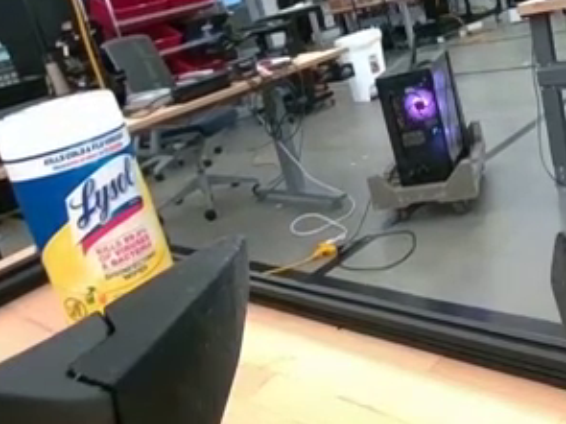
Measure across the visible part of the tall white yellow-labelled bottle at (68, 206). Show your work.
Physical span ≈ 9.8 cm
Opposite edges: (27, 222), (142, 178)
Apparent span = √((142 - 27)² + (222 - 178)²) = 123 px
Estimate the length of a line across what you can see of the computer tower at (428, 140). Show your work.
Physical span ≈ 47.8 cm
Opposite edges: (412, 69), (438, 181)
Apparent span = √((438 - 412)² + (181 - 69)²) = 115 px
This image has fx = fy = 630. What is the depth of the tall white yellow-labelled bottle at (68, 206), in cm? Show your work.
Depth = focal length · physical span / apparent span = 630 · 9.8 / 123 = 50.2 cm
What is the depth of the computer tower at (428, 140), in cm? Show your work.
Depth = focal length · physical span / apparent span = 630 · 47.8 / 115 = 261.9 cm
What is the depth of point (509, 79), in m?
4.51
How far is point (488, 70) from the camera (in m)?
4.94
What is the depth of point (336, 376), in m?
0.42
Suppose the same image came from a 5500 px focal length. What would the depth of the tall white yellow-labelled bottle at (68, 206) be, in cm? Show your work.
Depth = focal length · physical span / apparent span = 5500 · 9.8 / 123 = 438.2 cm
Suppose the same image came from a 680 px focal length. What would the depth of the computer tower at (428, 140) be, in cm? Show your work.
Depth = focal length · physical span / apparent span = 680 · 47.8 / 115 = 282.6 cm
